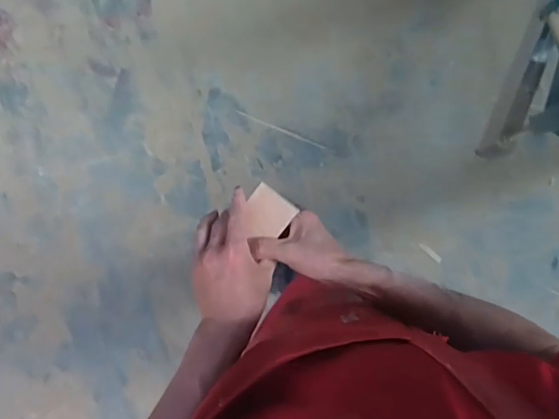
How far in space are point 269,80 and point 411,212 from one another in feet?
2.049

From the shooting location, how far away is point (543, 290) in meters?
1.482

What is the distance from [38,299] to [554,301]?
5.344 feet

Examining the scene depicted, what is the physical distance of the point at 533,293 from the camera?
57.92 inches

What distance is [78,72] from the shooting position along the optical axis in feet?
4.883

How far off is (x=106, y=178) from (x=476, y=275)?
1210 millimetres

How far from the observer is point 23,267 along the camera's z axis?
57.25 inches

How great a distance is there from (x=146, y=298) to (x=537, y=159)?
1326 millimetres

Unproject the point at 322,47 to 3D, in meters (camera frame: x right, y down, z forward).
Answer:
(0.138, -0.519, 1.485)

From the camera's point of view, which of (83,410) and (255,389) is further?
(83,410)

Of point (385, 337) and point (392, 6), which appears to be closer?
point (385, 337)

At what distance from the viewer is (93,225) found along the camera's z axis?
146.4cm

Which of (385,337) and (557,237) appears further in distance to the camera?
(557,237)

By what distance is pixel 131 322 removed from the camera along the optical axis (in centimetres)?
146.6

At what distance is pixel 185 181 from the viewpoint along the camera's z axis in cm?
148.3

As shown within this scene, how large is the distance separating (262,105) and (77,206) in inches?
26.18

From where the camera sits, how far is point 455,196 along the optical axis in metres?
1.497

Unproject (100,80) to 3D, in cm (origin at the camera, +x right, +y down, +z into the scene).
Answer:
(-57.4, -41.3, 148.9)

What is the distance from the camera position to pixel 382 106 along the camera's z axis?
150.6 centimetres

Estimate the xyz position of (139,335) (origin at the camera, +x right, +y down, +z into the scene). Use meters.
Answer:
(-0.442, 0.397, 1.464)

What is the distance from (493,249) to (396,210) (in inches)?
12.87
